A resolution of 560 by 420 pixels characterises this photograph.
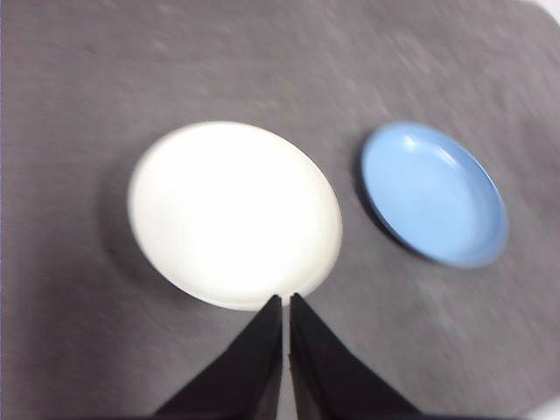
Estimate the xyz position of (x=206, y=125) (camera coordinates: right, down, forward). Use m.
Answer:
(-0.084, -0.088, 0.413)

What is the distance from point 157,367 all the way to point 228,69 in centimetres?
35.6

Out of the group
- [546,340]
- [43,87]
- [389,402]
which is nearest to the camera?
[389,402]

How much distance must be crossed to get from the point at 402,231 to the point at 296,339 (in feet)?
1.25

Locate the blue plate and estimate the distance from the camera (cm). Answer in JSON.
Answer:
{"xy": [435, 192], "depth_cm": 51.4}

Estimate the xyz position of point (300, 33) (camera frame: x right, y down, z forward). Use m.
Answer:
(0.021, -0.262, 0.591)

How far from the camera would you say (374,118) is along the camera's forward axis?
1.817ft

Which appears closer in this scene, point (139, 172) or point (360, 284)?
point (139, 172)

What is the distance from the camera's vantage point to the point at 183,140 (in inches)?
15.69

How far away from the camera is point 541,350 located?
1.481 ft

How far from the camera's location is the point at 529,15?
0.96 metres

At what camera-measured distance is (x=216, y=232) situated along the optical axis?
1.258ft

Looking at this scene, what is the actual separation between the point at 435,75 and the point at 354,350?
497 mm

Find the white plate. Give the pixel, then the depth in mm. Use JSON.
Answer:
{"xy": [234, 213], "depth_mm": 401}

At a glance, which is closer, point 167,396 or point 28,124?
point 167,396

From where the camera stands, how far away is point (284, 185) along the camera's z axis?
0.44 meters

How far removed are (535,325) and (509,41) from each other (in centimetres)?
64.0

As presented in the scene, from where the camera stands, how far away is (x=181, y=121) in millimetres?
437

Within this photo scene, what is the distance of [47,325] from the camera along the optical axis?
29.7 centimetres
